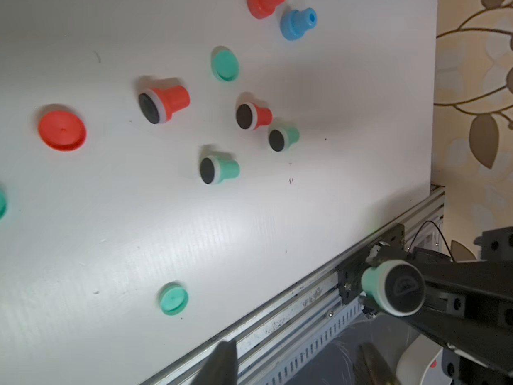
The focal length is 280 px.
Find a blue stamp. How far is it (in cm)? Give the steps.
Location: (298, 23)
Opposite edges: (279, 25), (316, 23)
Apparent span = sqrt((316 - 279)^2 + (25 - 23)^2) = 37 px
Actual span ≈ 4.2 cm
Depth = focal length * actual span / apparent span = 280 * 4.2 / 37 = 31.8 cm
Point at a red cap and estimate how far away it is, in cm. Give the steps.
Location: (62, 130)
Opposite edges: (53, 149), (71, 112)
Apparent span = sqrt((71 - 53)^2 + (149 - 112)^2) = 41 px
Actual span ≈ 2.8 cm
Depth = focal length * actual span / apparent span = 280 * 2.8 / 41 = 19.1 cm
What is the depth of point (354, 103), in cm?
40.9
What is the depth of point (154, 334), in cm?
26.6
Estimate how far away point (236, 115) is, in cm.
28.6
